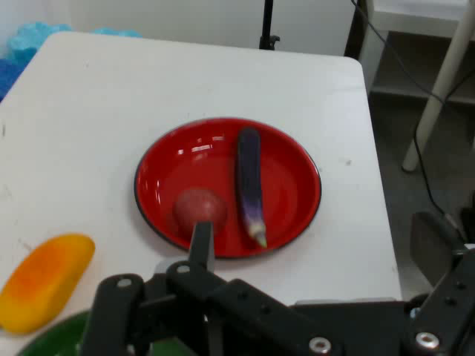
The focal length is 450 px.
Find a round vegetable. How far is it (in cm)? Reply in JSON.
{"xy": [200, 207], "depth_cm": 51.5}
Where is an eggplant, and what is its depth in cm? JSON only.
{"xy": [249, 182], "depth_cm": 57.8}
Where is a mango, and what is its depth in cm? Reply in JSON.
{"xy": [45, 282], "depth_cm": 45.7}
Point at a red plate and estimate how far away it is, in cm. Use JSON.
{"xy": [290, 179], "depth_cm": 62.5}
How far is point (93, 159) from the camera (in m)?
0.646
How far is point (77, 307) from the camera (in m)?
0.480
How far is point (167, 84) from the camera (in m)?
0.779
